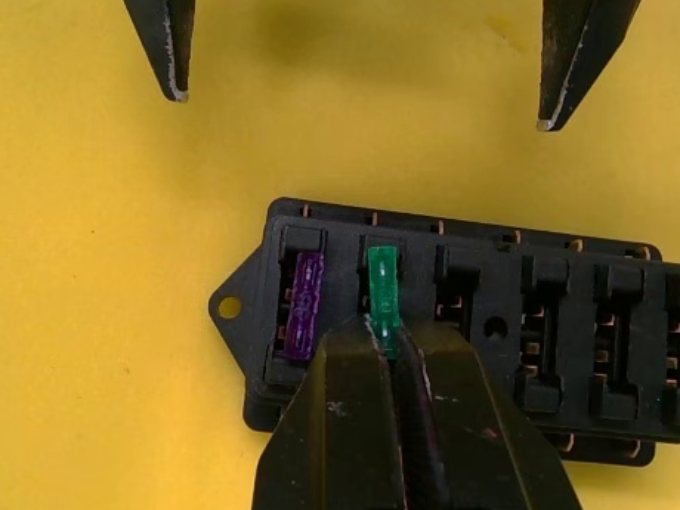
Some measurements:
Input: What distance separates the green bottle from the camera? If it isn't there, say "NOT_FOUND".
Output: NOT_FOUND
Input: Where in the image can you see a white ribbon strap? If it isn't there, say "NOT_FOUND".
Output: NOT_FOUND
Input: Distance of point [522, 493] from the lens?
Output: Somewhere near 0.059 metres.
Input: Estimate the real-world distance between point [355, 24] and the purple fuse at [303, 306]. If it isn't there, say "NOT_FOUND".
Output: Best guess: 0.081 metres.
